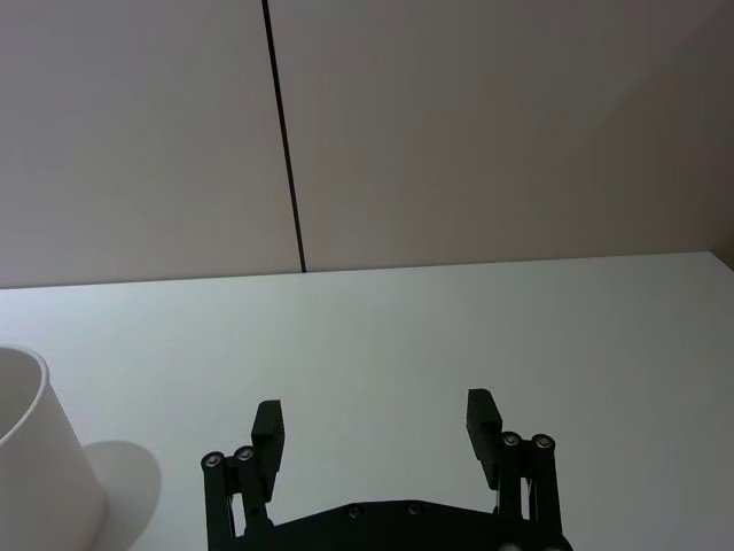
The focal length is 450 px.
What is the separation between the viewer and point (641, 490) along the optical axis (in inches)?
12.27

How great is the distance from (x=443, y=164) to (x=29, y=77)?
354mm

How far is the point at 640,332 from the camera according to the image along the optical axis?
416mm

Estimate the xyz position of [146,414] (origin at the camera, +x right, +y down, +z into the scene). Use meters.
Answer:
(-0.177, 0.112, 0.361)

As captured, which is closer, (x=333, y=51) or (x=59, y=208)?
(x=333, y=51)

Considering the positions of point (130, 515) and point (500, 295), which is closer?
point (130, 515)

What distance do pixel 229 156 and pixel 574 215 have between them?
343 millimetres

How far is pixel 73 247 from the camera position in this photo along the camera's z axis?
465mm

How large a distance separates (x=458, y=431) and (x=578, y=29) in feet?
1.073

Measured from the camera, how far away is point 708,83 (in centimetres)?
38.0

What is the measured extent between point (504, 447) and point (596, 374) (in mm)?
289

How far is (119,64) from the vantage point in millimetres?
358

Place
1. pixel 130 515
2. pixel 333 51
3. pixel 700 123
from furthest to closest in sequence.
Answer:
1. pixel 700 123
2. pixel 333 51
3. pixel 130 515

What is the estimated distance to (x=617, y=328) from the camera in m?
0.419

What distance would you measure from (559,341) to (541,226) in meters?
0.125

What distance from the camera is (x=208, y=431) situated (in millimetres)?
349

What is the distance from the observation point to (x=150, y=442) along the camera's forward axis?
13.47 inches

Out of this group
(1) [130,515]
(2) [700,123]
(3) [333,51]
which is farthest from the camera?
(2) [700,123]

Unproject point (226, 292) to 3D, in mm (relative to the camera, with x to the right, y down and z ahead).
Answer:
(-146, 17, 472)

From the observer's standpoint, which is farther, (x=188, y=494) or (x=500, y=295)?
(x=500, y=295)

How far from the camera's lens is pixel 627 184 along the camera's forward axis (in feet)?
1.441

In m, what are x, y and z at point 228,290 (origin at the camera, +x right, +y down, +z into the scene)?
(-0.144, 0.016, 0.473)

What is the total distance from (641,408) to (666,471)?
2.00 inches
